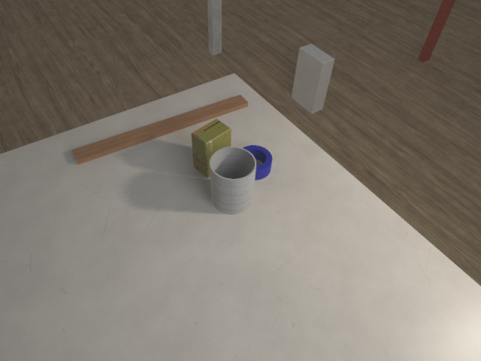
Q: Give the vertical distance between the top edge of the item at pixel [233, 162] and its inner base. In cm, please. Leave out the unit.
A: 5.6
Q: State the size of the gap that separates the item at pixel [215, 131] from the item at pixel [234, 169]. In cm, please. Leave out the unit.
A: 1.9
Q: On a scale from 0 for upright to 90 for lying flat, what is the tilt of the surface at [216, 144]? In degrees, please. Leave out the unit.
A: 0
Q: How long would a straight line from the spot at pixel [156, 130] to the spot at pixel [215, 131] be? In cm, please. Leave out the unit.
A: 11.9
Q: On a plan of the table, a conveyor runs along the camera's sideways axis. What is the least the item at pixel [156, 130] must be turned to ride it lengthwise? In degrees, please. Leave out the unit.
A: 31
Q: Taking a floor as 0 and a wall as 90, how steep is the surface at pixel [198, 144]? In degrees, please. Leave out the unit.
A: 89
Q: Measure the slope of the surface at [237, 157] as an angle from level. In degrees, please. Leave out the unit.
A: 90
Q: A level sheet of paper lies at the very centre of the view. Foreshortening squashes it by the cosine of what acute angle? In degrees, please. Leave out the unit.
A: 42
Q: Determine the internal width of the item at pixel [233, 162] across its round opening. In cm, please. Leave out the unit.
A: 5.0
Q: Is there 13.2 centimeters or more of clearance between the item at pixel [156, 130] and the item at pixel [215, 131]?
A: no
